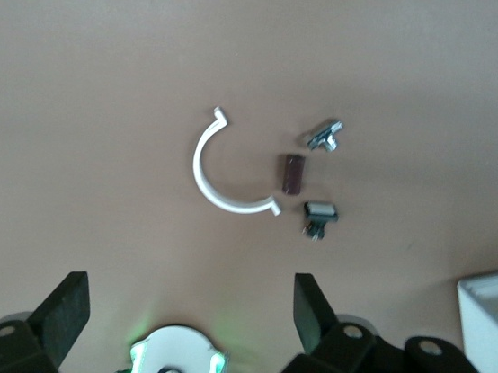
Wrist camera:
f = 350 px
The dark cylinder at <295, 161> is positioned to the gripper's right.
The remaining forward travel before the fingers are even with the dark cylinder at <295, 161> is 37.5 centimeters.
